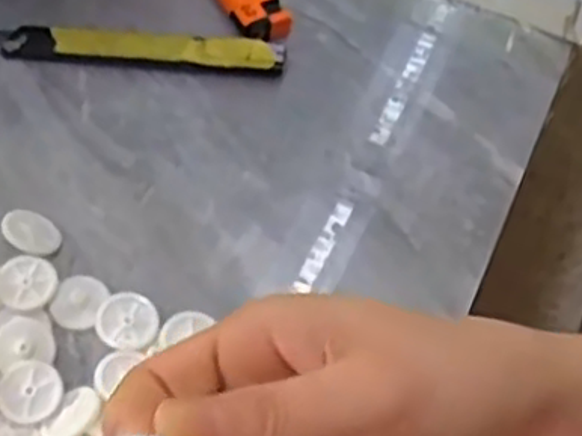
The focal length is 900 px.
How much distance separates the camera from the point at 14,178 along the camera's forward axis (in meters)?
0.357

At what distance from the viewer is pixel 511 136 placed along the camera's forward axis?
15.50 inches

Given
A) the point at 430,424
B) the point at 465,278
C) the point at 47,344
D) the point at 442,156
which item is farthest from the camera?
the point at 442,156

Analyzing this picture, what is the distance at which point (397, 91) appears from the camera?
40.0cm

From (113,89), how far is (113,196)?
5.5cm

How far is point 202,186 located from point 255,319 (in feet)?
0.378

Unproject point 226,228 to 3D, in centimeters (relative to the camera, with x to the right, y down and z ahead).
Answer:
(-2.5, 0.4, 35.5)

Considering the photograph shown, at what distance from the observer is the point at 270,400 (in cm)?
22.7

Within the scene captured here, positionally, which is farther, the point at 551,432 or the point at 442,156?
the point at 442,156

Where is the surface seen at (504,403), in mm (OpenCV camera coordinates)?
(56, 49, 243)

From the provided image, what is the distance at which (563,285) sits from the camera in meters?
1.275

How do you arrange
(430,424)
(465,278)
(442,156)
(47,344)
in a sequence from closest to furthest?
1. (430,424)
2. (47,344)
3. (465,278)
4. (442,156)

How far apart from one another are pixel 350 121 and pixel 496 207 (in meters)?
0.071

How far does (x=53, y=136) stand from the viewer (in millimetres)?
370

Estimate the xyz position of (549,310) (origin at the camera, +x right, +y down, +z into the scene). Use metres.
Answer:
(0.348, 0.124, 1.245)

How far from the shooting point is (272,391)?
0.230 metres

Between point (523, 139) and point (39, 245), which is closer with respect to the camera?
point (39, 245)

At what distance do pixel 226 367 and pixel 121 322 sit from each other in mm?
75

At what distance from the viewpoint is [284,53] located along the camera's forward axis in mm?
394

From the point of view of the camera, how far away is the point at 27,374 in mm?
303

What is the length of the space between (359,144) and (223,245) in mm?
76

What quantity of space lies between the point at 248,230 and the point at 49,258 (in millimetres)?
77

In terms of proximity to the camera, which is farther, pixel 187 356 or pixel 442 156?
pixel 442 156
